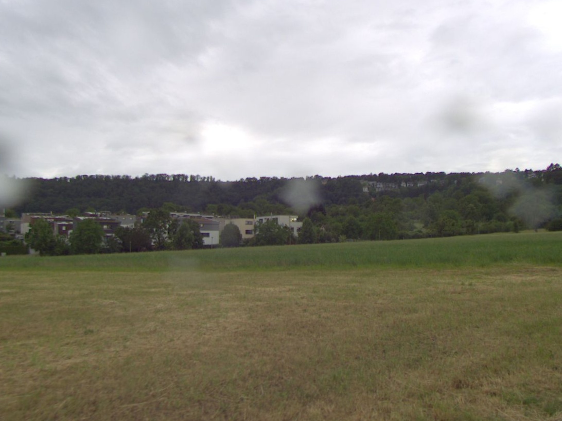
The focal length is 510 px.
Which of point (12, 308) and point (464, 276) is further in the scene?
point (464, 276)

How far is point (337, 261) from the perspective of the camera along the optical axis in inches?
854

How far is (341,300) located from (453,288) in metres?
3.39

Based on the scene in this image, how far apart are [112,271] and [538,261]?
660 inches

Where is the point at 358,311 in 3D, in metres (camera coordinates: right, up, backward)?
(1.32, -1.67, -8.84)

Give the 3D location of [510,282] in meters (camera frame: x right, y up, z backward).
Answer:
(5.88, -1.80, -13.49)

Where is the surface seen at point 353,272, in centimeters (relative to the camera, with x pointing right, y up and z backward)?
(253, -211, -1813)

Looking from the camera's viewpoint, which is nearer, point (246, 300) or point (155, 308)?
point (155, 308)

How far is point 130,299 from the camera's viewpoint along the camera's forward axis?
1146 cm

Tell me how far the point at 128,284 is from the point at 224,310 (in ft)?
24.1

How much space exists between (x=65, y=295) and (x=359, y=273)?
31.5 feet

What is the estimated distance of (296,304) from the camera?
997 centimetres

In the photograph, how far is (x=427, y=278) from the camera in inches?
603

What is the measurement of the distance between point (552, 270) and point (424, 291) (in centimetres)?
716

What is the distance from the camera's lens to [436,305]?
9163 millimetres

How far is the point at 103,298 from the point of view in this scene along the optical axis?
11.9 meters

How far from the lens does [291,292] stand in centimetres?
1215

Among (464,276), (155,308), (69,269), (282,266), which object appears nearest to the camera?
(155,308)

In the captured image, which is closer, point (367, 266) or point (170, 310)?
point (170, 310)

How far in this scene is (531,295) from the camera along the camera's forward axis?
10671mm

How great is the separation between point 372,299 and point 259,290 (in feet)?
11.5

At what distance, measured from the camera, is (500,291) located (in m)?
11.4

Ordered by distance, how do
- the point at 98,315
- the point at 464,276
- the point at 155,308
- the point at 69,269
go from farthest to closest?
1. the point at 69,269
2. the point at 464,276
3. the point at 155,308
4. the point at 98,315
